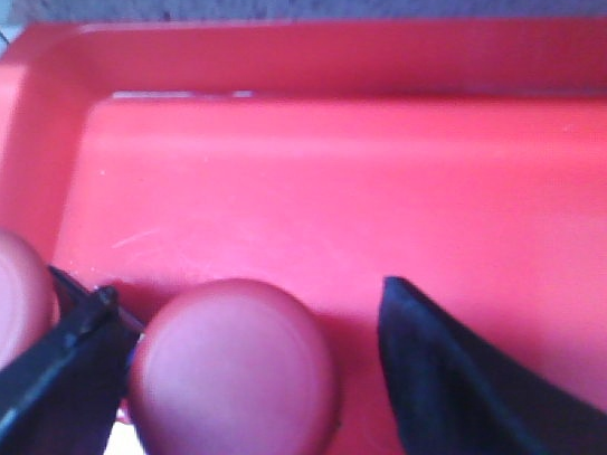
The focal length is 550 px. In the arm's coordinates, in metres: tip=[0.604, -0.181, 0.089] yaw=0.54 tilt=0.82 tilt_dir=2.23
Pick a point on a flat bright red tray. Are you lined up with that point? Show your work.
Flat bright red tray: at (339, 176)
Where the gripper would land if lowered vertically: (259, 325)
Offset right in the image: about 0.022 m
Offset up in the image: about 0.059 m
Image right, in the arm's axes = (cos(yaw), sin(yaw)) = (cos(0.54), sin(0.54)) = (0.858, 0.514)
Image up, in the arm's axes = (-sin(yaw), cos(yaw)) = (-0.514, 0.858)
Move = offset right * image right + offset up * image up = 0.022 * (0.858, 0.514) + 0.059 * (-0.514, 0.858) = (-0.011, 0.062) m
New position = tip + move = (0.604, -0.181) + (-0.011, 0.062) = (0.593, -0.119) m
Distance to move = sqrt((-0.011)^2 + 0.062^2) = 0.063 m
Lined up (within 0.02 m)? 0.063 >= 0.02, so no
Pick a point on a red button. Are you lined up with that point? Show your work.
Red button: at (233, 367)
Where the gripper would land if lowered vertically: (259, 325)
Offset right in the image: about -0.003 m
Offset up in the image: about -0.011 m
Image right, in the arm's axes = (cos(yaw), sin(yaw)) = (cos(0.54), sin(0.54)) = (0.858, 0.514)
Image up, in the arm's axes = (-sin(yaw), cos(yaw)) = (-0.514, 0.858)
Move = offset right * image right + offset up * image up = -0.003 * (0.858, 0.514) + (-0.011) * (-0.514, 0.858) = (0.003, -0.011) m
New position = tip + move = (0.604, -0.181) + (0.003, -0.011) = (0.607, -0.192) m
Distance to move = sqrt(0.003^2 + (-0.011)^2) = 0.011 m
Lined up (within 0.02 m)? 0.011 < 0.02, so yes
